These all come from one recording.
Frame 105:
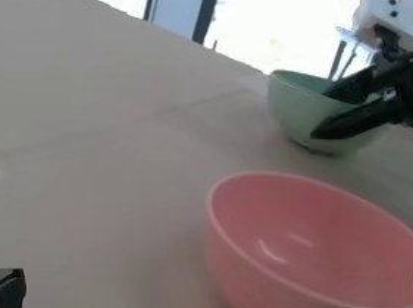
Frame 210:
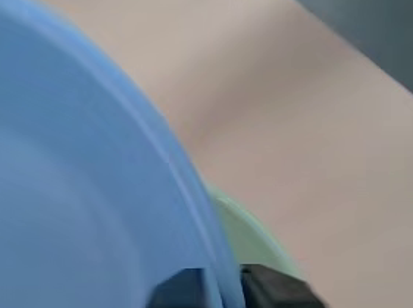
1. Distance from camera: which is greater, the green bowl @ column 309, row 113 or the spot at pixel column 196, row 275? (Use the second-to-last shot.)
The green bowl @ column 309, row 113.
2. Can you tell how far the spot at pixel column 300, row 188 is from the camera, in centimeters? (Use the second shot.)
About 26.0 centimeters.
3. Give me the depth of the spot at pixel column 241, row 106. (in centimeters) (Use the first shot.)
About 65.3 centimeters.
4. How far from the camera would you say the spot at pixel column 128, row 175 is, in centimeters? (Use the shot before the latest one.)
About 42.7 centimeters.
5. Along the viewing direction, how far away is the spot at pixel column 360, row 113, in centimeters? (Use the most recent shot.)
About 27.4 centimeters.
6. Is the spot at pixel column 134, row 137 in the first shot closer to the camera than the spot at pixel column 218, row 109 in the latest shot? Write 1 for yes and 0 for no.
0
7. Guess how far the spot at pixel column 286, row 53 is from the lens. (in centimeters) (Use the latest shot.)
About 31.6 centimeters.
